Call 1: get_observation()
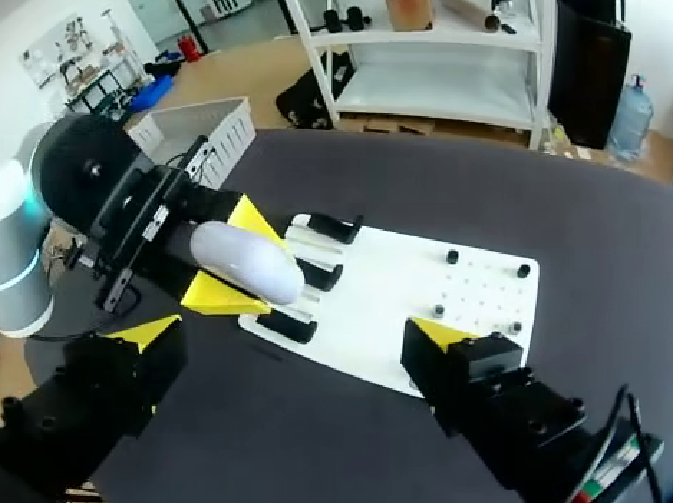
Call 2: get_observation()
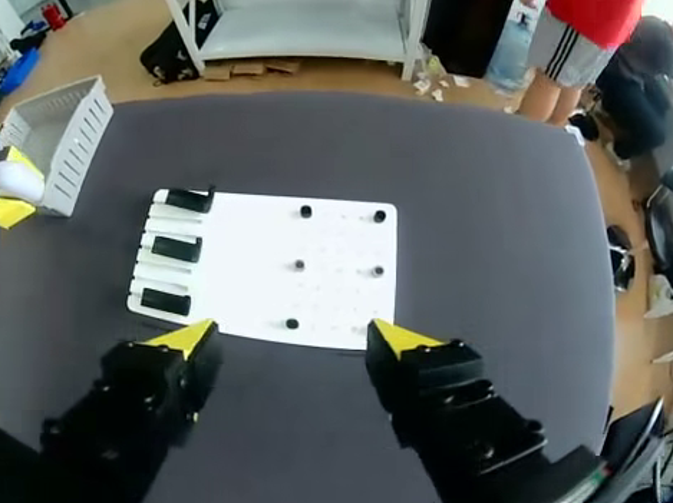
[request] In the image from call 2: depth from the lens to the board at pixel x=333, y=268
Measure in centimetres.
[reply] It's about 31 centimeters away.
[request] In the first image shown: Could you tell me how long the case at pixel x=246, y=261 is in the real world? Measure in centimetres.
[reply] 6 centimeters end to end.
